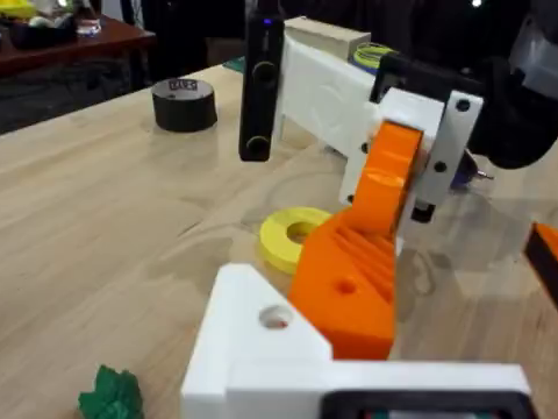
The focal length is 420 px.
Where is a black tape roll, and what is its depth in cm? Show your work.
Position in the image: (183, 94)
Edge pixels: (155, 109), (214, 101)
Size in pixels = sqrt((214 - 155)^2 + (109 - 101)^2) = 60 px
Physical size ≈ 8.0 cm
Distance from the camera = focal length * physical size / size in pixels = 420 * 8.0 / 60 = 56.0 cm
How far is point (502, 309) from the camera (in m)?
0.393
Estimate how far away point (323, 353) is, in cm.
12.6
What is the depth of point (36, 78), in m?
2.898
